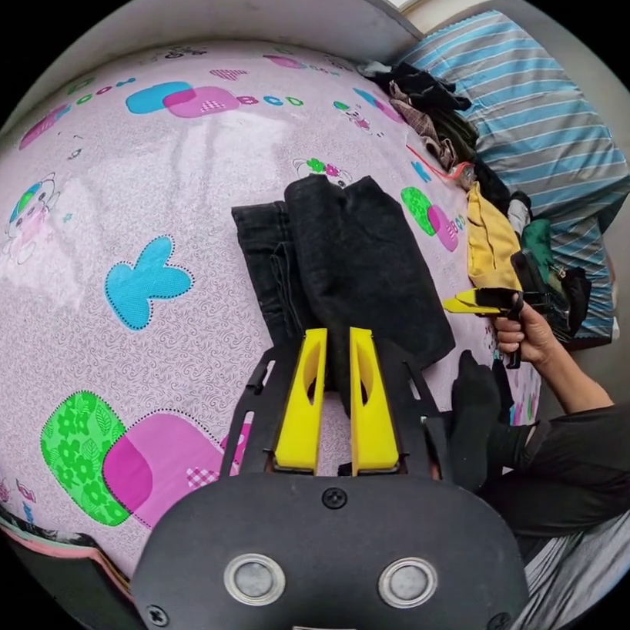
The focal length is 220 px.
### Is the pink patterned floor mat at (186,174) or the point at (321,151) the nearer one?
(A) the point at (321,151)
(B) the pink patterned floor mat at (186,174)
B

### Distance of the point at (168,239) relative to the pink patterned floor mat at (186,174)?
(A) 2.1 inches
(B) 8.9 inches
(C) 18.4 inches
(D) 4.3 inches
D

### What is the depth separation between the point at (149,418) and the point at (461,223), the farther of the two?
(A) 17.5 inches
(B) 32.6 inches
A

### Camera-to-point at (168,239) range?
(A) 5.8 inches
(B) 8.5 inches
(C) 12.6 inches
B

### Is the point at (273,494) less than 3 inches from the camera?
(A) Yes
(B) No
A

